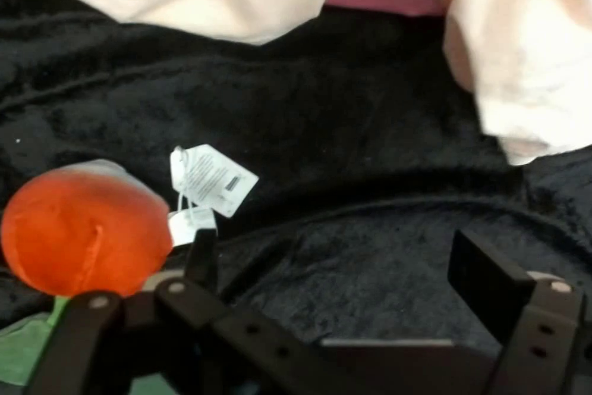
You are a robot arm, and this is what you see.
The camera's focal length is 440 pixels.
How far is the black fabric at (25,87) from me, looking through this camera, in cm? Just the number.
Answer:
23.9
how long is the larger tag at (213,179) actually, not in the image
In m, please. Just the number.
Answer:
0.054
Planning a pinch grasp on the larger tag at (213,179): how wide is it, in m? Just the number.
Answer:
0.036
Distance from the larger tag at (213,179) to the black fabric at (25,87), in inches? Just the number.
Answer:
4.6
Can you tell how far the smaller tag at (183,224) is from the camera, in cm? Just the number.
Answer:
25.6
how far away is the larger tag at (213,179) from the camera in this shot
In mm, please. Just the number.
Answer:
273
